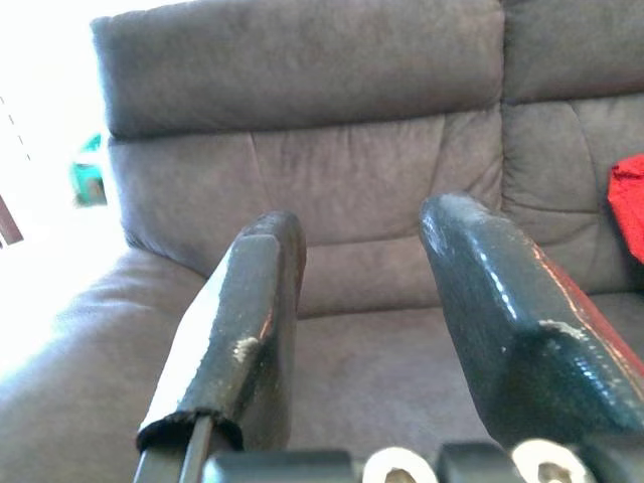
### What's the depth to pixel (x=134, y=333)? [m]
0.495 metres

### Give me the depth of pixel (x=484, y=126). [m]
0.639 metres

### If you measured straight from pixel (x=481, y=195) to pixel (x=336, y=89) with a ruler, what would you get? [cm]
28.3 centimetres

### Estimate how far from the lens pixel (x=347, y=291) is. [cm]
63.6 centimetres

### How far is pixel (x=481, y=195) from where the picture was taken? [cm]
64.1 centimetres

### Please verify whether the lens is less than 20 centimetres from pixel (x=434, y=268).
yep

